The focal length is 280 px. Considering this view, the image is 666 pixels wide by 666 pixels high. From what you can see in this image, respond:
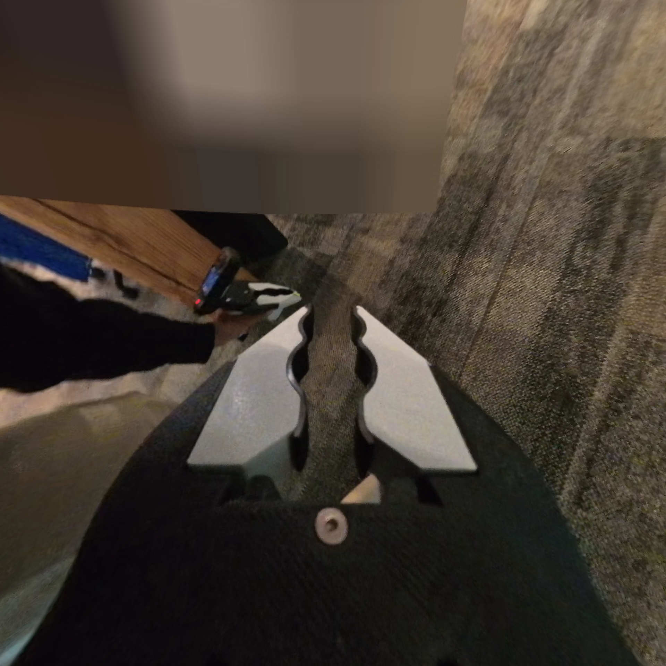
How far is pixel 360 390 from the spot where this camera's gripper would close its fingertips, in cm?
67.2

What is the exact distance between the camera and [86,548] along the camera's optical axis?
0.050 meters

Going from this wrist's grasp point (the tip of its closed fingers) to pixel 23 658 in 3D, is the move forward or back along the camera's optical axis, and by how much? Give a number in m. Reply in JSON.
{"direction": "back", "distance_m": 0.113}

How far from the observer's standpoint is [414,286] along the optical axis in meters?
0.835

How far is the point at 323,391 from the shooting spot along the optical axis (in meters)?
0.838

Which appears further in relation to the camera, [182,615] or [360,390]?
[360,390]

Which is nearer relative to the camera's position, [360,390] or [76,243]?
[76,243]

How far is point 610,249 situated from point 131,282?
1845 millimetres

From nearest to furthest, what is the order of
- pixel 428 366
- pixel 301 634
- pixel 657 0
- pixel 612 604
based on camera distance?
pixel 301 634
pixel 428 366
pixel 612 604
pixel 657 0

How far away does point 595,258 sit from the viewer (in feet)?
2.240

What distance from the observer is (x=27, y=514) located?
377 millimetres

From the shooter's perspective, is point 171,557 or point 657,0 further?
point 657,0

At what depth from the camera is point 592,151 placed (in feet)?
2.512

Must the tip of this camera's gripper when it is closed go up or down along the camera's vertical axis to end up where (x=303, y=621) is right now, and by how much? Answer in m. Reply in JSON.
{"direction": "down", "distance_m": 0.055}

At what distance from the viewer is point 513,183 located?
2.697 feet

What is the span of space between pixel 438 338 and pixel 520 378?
0.686 ft

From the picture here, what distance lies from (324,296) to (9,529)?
2.611 feet

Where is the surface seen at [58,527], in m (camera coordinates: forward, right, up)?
(0.401, -0.394, -0.279)

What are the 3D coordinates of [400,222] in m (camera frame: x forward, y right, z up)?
(0.924, 0.224, 0.367)

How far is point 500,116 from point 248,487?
1.260 metres

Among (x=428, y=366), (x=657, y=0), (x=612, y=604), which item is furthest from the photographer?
(x=657, y=0)

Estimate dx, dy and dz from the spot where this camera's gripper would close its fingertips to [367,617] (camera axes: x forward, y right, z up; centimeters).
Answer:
(-11.2, 0.5, -5.5)

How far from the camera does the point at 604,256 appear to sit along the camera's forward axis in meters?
0.677

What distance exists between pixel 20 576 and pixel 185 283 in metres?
0.587

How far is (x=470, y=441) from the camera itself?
0.069 meters

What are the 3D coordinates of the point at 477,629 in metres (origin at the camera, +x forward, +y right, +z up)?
(0.039, 0.020, -0.042)

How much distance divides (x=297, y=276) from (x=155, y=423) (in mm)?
623
